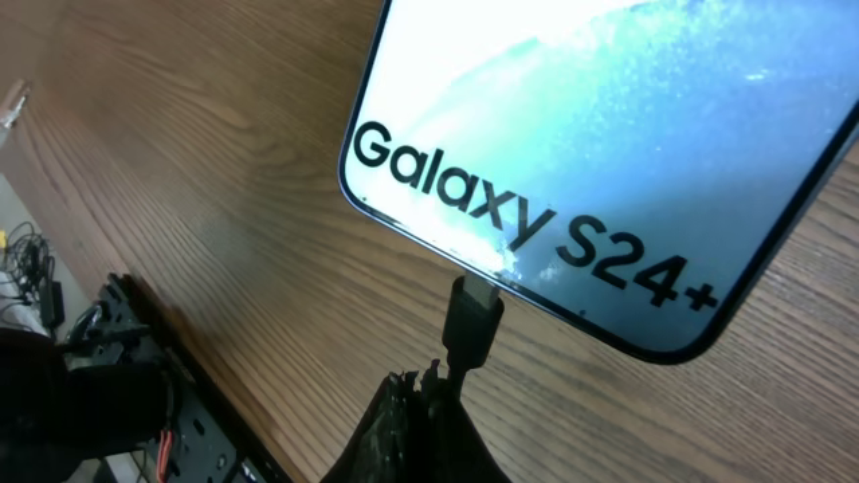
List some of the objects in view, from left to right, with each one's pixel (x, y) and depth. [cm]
1. tangled black cable: [28, 263], 224.5 cm
2. black power adapter: [51, 309], 206.8 cm
3. smartphone: [627, 171], 6.8 cm

